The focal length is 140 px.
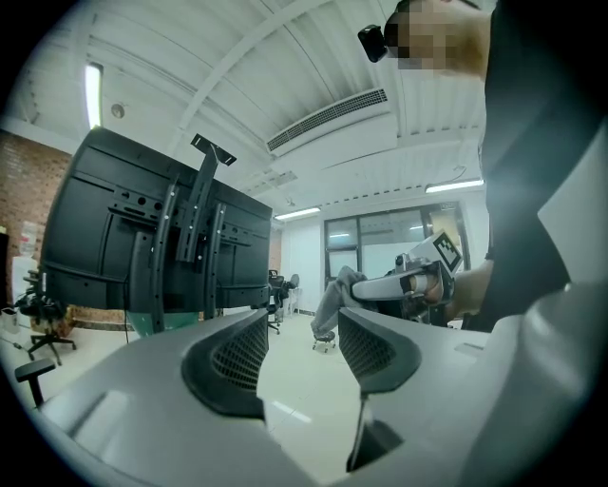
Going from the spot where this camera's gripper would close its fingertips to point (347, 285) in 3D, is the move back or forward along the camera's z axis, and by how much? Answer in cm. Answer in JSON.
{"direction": "forward", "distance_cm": 6.4}

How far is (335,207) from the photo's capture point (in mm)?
3860

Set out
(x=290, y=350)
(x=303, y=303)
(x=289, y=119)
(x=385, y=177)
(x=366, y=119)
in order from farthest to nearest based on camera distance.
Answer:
1. (x=303, y=303)
2. (x=385, y=177)
3. (x=290, y=350)
4. (x=289, y=119)
5. (x=366, y=119)

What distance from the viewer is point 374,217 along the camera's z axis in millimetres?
3626

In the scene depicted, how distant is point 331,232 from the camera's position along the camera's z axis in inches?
164.08

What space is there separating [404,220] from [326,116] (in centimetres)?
323.5

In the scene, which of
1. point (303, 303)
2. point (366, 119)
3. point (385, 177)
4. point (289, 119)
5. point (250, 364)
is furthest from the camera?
point (303, 303)

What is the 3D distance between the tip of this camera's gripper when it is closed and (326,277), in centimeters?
394.5

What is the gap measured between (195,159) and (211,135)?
2.131 feet

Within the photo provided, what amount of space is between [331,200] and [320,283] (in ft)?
7.337

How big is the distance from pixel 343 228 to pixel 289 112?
3.175m

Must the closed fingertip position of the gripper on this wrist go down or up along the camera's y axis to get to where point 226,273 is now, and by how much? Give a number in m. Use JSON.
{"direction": "down", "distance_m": 0.128}

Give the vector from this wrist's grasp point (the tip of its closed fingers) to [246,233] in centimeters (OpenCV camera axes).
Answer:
(-32.2, -8.9, 65.1)

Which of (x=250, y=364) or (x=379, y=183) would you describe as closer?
(x=250, y=364)

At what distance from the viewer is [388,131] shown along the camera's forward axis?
1188mm

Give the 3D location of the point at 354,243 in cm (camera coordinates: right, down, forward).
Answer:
(139.1, 10.7, 375.2)

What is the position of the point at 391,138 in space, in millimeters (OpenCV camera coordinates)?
(999, -1150, 1269)

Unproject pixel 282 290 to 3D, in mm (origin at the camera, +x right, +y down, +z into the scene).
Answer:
(-502, 1222, 3332)

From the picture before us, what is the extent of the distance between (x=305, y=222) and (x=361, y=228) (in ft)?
5.523

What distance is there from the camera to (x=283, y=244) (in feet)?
15.173

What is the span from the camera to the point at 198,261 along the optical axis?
0.565 m

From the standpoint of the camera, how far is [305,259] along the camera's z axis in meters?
4.122

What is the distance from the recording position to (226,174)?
2387 mm

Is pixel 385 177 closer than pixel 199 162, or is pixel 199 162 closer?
pixel 199 162

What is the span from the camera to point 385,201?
10.406 ft

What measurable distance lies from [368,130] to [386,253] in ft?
9.600
